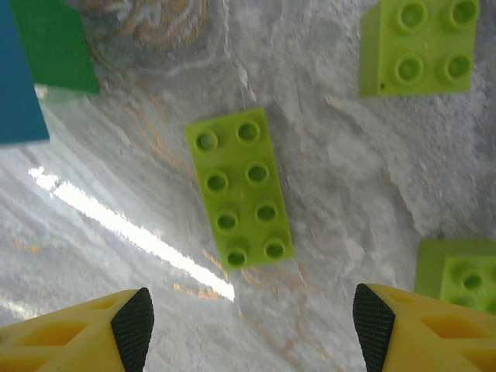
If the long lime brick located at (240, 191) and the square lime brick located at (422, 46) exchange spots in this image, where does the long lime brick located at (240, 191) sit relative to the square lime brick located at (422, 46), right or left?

right

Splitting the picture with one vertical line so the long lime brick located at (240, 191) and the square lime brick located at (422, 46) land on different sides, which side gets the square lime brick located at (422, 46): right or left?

right

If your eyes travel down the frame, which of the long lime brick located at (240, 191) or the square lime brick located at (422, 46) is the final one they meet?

the long lime brick

